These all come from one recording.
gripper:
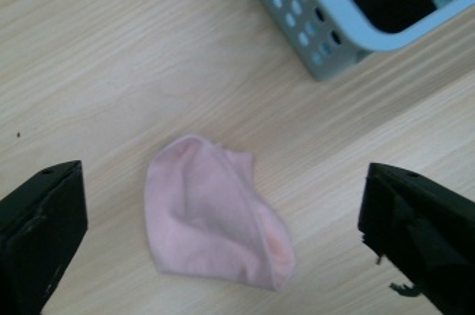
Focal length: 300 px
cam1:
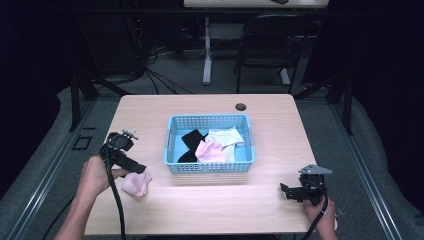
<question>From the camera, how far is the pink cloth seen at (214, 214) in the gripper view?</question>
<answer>~19.1 cm</answer>
